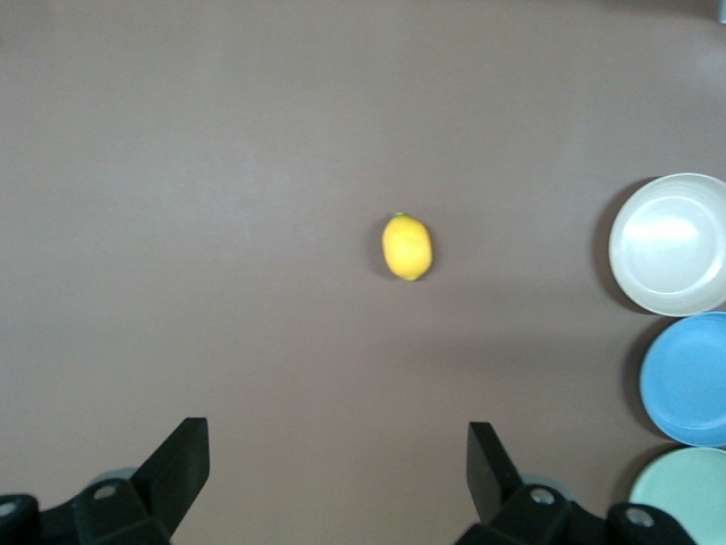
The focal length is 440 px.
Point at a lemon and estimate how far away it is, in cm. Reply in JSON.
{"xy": [406, 241], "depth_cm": 57.2}
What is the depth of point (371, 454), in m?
0.658
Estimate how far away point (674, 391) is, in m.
0.634
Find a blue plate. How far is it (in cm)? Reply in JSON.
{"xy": [684, 366], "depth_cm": 63.1}
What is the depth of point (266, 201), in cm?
62.7
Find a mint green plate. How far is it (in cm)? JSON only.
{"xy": [684, 483], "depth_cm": 64.5}
